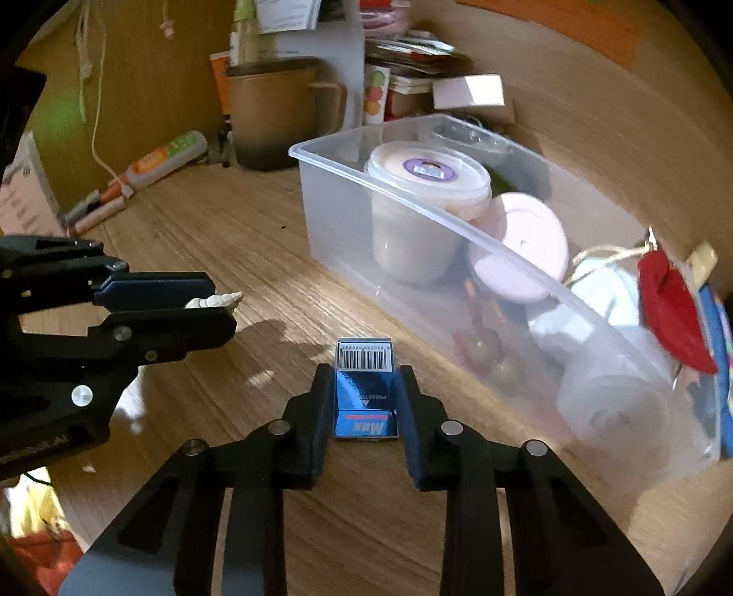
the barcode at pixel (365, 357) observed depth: 5.0in
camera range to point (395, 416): 4.4in
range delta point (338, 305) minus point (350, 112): -2.8in
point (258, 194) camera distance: 8.8in
